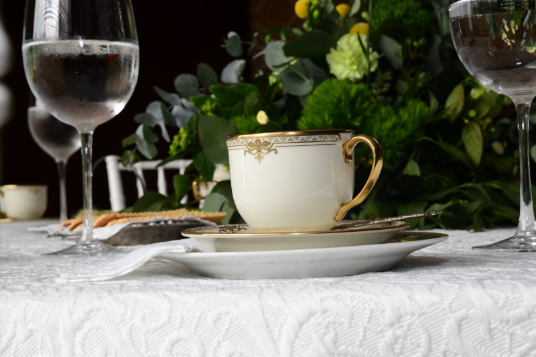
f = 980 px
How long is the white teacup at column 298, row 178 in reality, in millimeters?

It comes to about 109 mm.

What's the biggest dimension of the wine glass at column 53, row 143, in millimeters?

About 187 mm.

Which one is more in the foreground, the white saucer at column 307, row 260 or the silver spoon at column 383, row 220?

The white saucer is closer.

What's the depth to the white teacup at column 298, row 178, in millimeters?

I'd estimate 711 mm.

